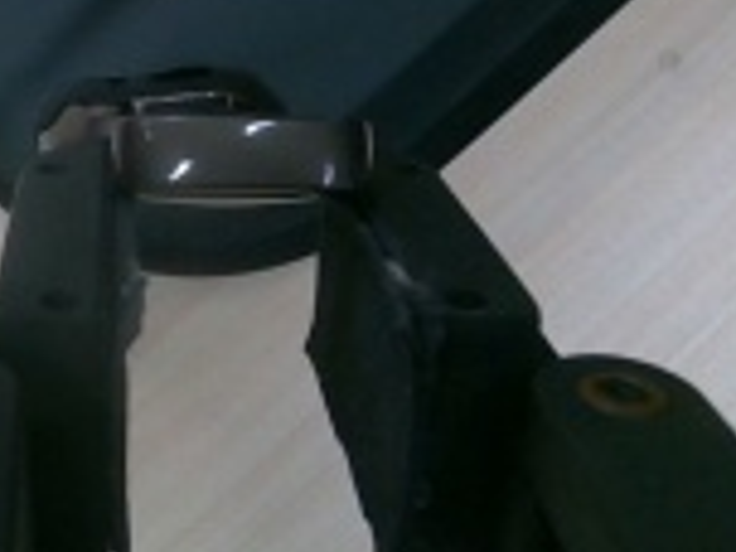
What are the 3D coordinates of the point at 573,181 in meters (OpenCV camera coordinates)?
(0.054, -0.027, 0.306)

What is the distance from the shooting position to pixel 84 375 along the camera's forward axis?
7.5 centimetres

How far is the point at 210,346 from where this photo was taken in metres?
0.287

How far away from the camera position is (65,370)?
0.245 feet

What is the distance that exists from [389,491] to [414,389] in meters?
0.011

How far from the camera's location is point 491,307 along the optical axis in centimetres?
8.2

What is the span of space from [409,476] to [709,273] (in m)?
0.256

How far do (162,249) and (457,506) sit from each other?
0.195 meters

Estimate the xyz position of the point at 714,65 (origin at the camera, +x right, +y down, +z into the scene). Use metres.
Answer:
(0.091, -0.059, 0.311)

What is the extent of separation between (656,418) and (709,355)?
0.263m

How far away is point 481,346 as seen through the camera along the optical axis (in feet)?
0.266

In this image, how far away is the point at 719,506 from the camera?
0.069 meters

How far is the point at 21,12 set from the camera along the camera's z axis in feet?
0.828

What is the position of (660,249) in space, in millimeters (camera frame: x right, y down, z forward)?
(78, -9, 318)

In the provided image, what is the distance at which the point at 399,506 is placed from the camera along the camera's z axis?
86 millimetres

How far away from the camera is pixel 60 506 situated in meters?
0.076
